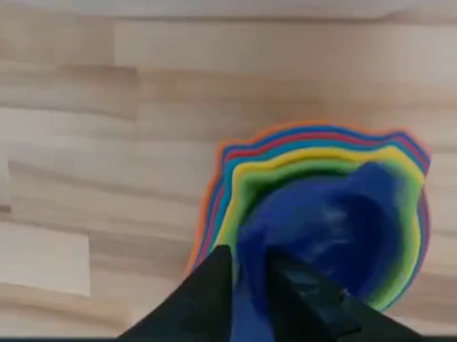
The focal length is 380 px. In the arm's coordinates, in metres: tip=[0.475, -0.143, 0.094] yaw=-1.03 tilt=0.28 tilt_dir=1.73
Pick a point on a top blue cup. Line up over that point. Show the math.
Top blue cup: at (340, 239)
Where the gripper would land: (256, 250)
Gap right in the image ≈ 0.025 m
Gap up in the image ≈ 0.003 m
Image right, in the arm's axes = (cos(yaw), sin(yaw)) = (cos(-1.03), sin(-1.03)) = (0.515, -0.857)
Image up, in the arm's axes = (-sin(yaw), cos(yaw)) = (0.857, 0.515)
Move = gap right * image right + gap up * image up = 0.025 * (0.515, -0.857) + 0.003 * (0.857, 0.515) = (0.015, -0.020) m
Goal = tip + move = (0.475, -0.143) + (0.015, -0.020) = (0.490, -0.163) m
Distance to move = sqrt(0.015^2 + (-0.020)^2) = 0.025 m
Already lined up (within 0.02 m)? 0.025 >= 0.02, so no
